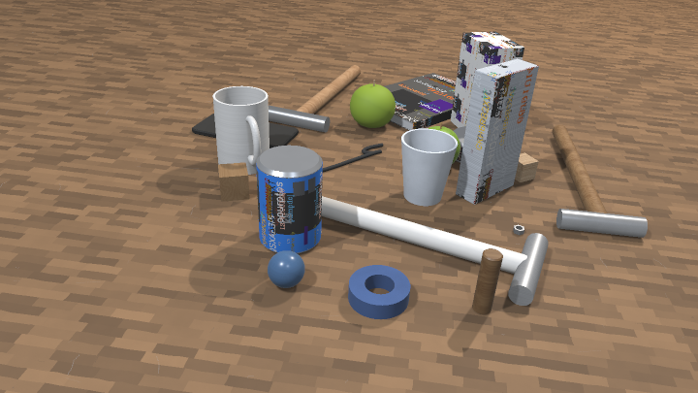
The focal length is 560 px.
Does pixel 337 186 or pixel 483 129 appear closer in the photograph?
pixel 483 129

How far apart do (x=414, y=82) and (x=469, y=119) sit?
1.396ft

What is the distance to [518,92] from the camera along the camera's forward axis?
72.9cm

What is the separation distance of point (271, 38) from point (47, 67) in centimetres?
50.4

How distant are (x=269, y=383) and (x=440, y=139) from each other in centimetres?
41.5

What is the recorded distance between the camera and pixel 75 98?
103.5 cm

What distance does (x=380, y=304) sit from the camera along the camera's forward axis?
57.2 cm

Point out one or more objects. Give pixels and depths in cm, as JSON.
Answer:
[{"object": "hammer", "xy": [450, 245], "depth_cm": 66.3}, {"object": "mug", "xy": [241, 125], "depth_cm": 78.4}, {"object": "box", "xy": [495, 128], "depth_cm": 73.1}, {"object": "cube", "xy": [234, 181], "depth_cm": 75.0}]

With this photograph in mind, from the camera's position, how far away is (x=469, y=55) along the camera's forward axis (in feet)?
3.055

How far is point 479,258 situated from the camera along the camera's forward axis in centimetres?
65.2

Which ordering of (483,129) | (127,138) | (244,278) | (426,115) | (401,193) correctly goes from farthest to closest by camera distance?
(426,115) > (127,138) > (401,193) > (483,129) > (244,278)

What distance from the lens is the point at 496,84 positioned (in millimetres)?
689

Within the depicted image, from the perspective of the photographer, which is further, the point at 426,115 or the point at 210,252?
the point at 426,115

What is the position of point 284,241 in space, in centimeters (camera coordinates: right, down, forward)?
(-7.3, 5.1, 65.3)

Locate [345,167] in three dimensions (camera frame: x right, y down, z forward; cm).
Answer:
(-0.5, -4.4, 85.8)

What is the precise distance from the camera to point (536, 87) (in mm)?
1210

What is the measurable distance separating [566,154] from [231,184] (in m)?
0.523

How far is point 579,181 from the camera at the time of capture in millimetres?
808
